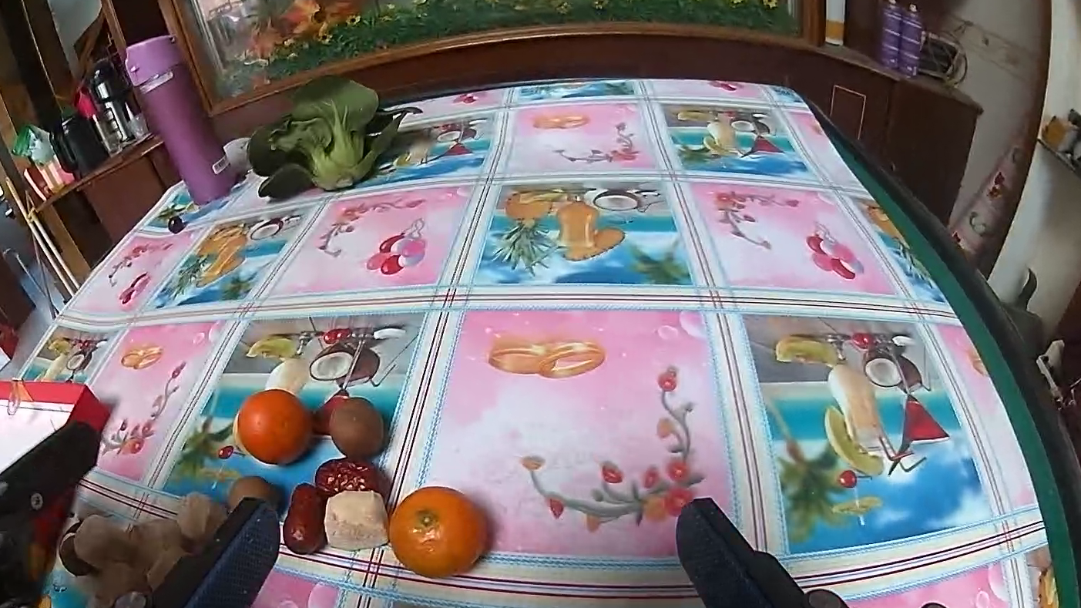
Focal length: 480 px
Turned a quarter turn clockwise, would the orange seen at (438, 532) sit above the purple bottle seen at (160, 76) in the picture?
No.
Suppose a radar at the camera lens pinged once. Would the echo off the orange seen at (438, 532) arrive before the echo off the purple bottle seen at (160, 76)?
Yes.
If this photo were flipped top to bottom, would the orange seen at (438, 532) appear to the right or left of the purple bottle seen at (160, 76)?
Right.
Suppose the orange seen at (438, 532) and the purple bottle seen at (160, 76) were shifted, keeping their distances from the camera, so it looked straight through both. Which would be in front, the purple bottle seen at (160, 76) or the orange seen at (438, 532)?
The orange.
If this photo were rotated 180 degrees, which would then sit nearer the bottom edge, the orange seen at (438, 532) or the purple bottle seen at (160, 76)?
The purple bottle.
Sweeping upward from the bottom border of the picture, would the orange seen at (438, 532) be reached before the purple bottle seen at (160, 76)?
Yes.
